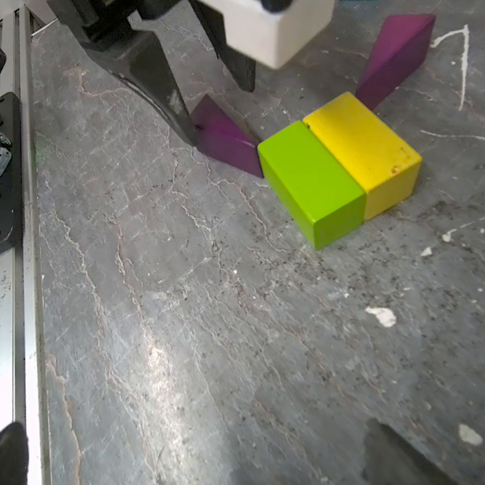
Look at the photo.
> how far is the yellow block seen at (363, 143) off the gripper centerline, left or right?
Right: 8.1 cm
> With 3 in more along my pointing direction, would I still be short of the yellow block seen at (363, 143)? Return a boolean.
True
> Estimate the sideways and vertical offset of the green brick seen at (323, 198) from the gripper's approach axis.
Right: 5.8 cm and up: 3.1 cm
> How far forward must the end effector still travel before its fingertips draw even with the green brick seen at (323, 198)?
9.8 cm
